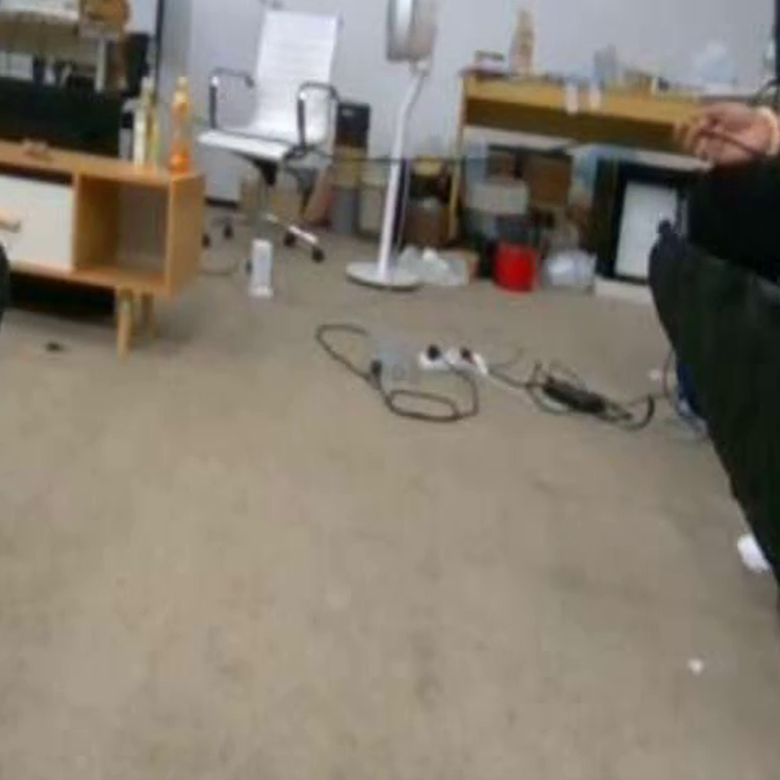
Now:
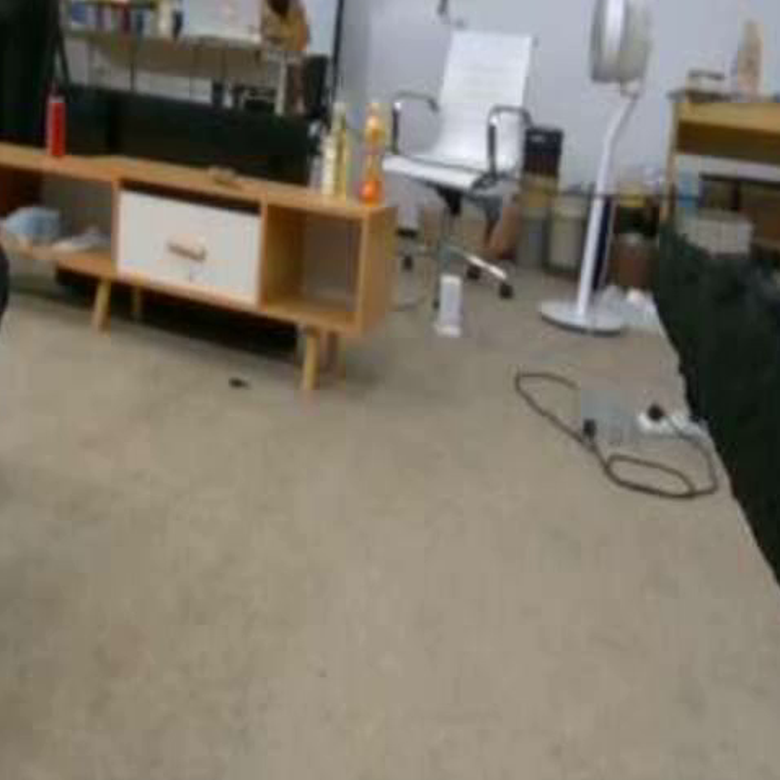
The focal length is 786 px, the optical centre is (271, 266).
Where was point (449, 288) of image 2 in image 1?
[260, 251]
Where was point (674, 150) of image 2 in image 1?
[463, 123]
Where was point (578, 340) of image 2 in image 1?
[377, 295]
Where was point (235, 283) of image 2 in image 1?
[51, 252]
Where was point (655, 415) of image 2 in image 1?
[432, 354]
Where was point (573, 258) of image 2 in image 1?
[377, 222]
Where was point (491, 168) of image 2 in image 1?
[301, 141]
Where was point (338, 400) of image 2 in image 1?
[151, 358]
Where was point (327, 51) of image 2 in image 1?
[148, 28]
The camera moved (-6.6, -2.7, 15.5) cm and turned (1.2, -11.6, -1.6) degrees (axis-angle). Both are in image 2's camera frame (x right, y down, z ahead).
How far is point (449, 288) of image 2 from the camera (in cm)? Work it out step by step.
Same point in image 1: (260, 251)
Lens distortion: small
Corrected for the turn = (260, 251) rotated by (-1.2, 11.6, 1.6) degrees = (421, 269)
Disparity in x = 421 - 449 = -28 px
Pixels from centre = 421 - 271 = 150 px
Depth = (focal length * move right - pixels from centre * move ahead) / disparity = (786 * (-6.6) - 150 * 15.5) / (-28) = (-5187.6 - 2325) / (-28) = -7512.6 / (-28) = 268.3 cm
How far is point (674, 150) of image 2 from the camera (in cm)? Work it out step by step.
Same point in image 1: (463, 123)
Lens distortion: small, but non-square pixels can throw off triangulation
Estimated depth ~ 341.5 cm
